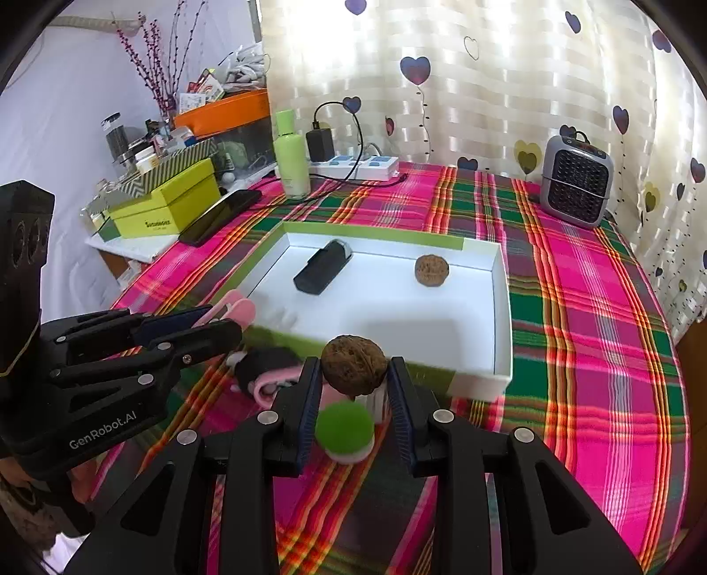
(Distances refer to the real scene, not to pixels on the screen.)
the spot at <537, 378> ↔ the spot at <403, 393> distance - 14.8 cm
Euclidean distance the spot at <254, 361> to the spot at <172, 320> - 6.5 cm
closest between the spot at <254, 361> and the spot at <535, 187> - the spot at <254, 361>
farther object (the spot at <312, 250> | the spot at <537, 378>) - the spot at <312, 250>
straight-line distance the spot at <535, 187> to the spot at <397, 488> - 53.6 cm
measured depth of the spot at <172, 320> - 13.6 cm
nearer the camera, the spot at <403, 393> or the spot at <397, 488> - the spot at <403, 393>
